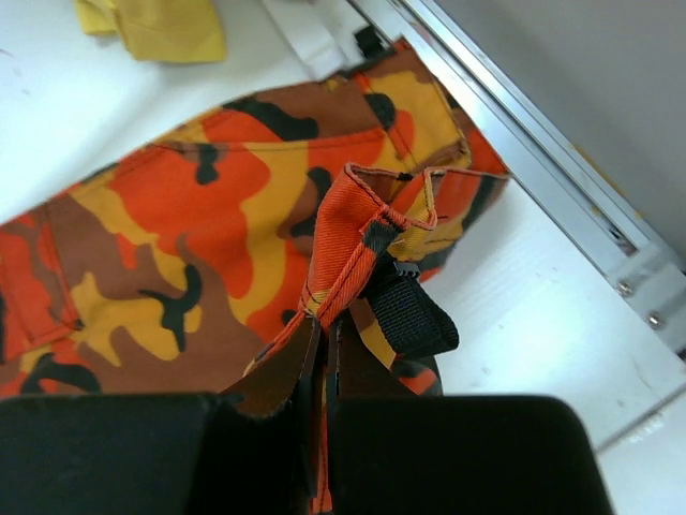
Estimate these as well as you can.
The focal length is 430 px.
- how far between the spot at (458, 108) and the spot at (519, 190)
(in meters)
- 0.073 m
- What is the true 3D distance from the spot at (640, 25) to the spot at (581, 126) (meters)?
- 0.093 m
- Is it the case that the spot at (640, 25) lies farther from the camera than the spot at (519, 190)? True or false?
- false
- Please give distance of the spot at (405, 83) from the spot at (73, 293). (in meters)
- 0.319 m
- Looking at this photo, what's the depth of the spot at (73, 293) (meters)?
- 0.354 m
